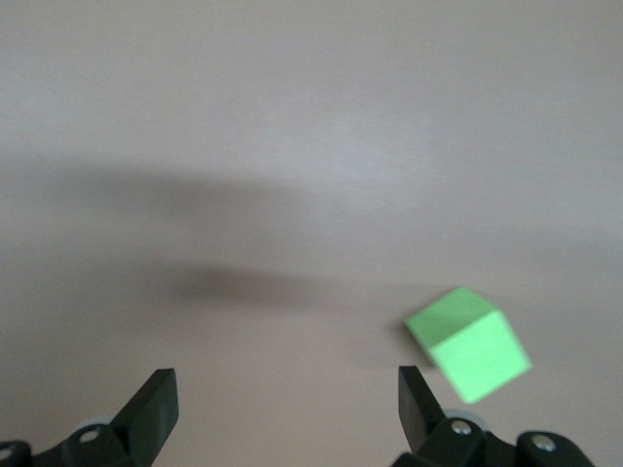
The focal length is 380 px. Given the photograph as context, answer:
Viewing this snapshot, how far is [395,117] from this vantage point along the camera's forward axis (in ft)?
1.026

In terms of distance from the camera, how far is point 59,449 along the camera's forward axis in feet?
0.327

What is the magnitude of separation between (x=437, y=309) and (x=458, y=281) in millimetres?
36

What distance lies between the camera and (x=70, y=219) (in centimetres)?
30.2

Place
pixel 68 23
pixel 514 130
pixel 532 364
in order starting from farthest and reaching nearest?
pixel 532 364
pixel 514 130
pixel 68 23

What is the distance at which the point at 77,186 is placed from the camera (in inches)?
11.75

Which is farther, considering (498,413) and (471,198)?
(498,413)

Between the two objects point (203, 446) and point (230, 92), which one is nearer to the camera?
point (230, 92)

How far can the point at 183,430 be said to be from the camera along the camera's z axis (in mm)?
338

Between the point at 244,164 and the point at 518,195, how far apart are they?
0.240 m

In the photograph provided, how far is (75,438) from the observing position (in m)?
0.101

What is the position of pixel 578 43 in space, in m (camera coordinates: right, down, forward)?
(0.225, -0.163, 0.317)

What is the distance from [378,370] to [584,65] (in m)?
0.322

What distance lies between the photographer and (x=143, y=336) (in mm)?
322

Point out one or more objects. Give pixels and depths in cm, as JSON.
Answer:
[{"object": "tilted green block", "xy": [472, 344], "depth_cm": 28.6}]

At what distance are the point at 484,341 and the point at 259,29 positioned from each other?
0.976ft

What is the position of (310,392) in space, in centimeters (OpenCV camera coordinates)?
(-0.3, 14.4, 34.4)

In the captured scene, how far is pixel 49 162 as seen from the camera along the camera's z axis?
29.4cm
